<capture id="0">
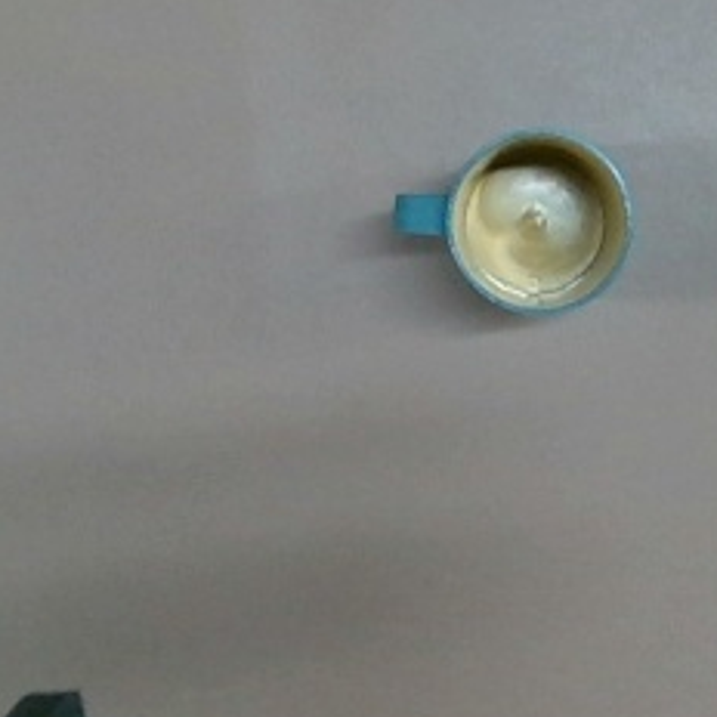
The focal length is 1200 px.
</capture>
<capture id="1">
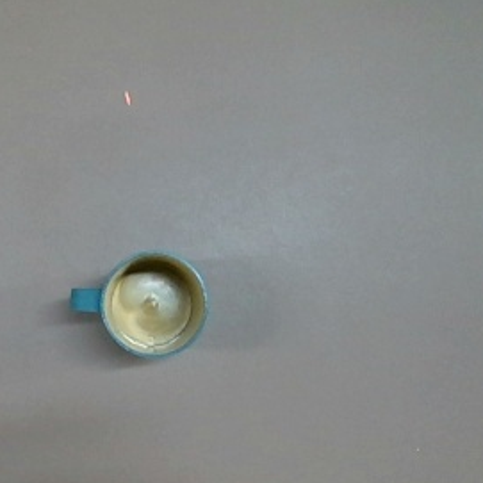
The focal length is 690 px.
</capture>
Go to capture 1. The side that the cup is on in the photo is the left.
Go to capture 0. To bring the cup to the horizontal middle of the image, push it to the left.
